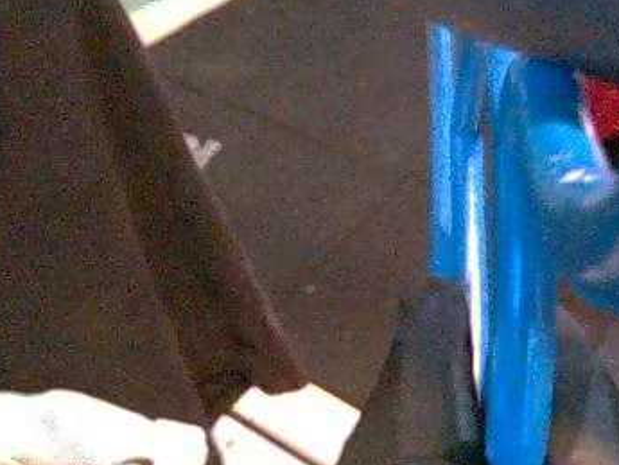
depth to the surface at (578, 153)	6.4 centimeters
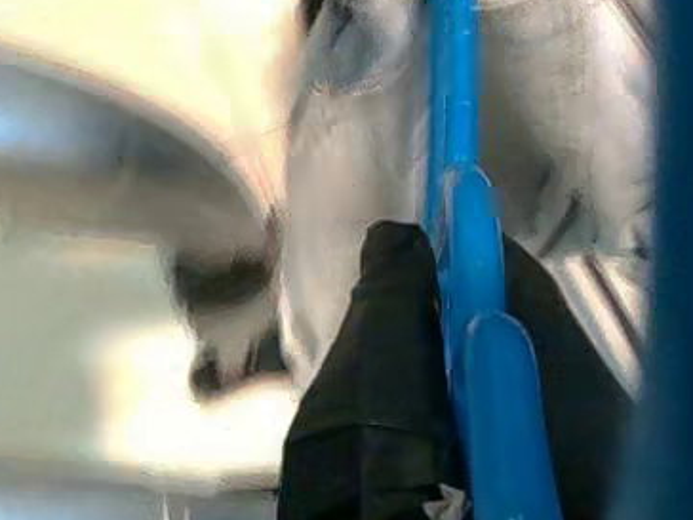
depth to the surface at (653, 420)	7.2 centimeters
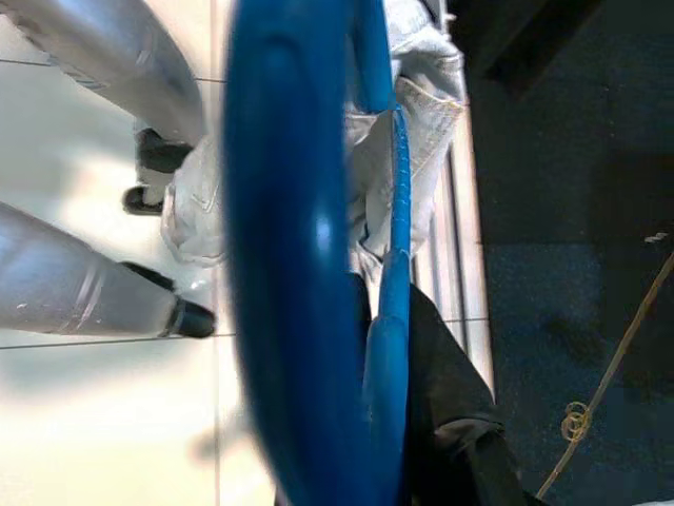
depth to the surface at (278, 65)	6.6 centimeters
